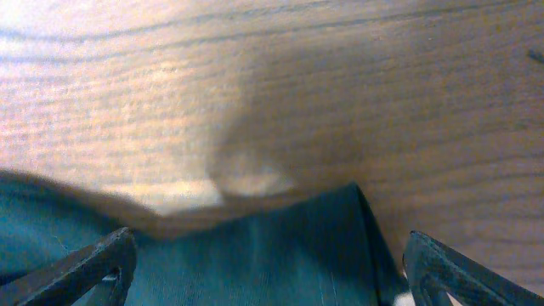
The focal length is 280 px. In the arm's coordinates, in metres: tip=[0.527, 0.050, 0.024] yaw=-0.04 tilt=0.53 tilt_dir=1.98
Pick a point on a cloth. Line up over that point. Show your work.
Cloth: pixel (297, 255)
Spot straight below the gripper: (278, 241)
Offset right in the image: about 0.008 m
Offset up in the image: about -0.004 m
Image right, in the arm's axes = (cos(yaw), sin(yaw)) = (cos(-0.04), sin(-0.04)) = (0.999, -0.040)
Image up, in the arm's axes = (-sin(yaw), cos(yaw)) = (0.040, 0.999)
Move = offset right * image right + offset up * image up = 0.008 * (0.999, -0.040) + (-0.004) * (0.040, 0.999) = (0.008, -0.004) m
New position = tip + move = (0.527, 0.050) + (0.008, -0.004) = (0.535, 0.046) m
Length of the move = sqrt(0.008^2 + (-0.004)^2) = 0.009 m
Already lined up (within 0.02 m)? 0.009 < 0.02, so yes
